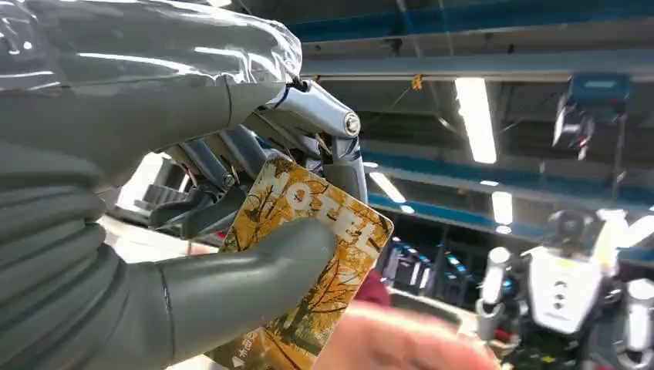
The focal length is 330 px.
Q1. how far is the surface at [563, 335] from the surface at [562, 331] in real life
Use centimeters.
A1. About 4.9 cm.

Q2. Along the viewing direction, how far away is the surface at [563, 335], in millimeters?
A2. About 1415 mm.

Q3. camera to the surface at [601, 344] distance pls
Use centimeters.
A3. About 139.5 cm.

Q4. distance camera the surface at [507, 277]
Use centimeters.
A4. About 162.6 cm.

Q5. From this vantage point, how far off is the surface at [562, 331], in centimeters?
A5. About 138.6 cm.

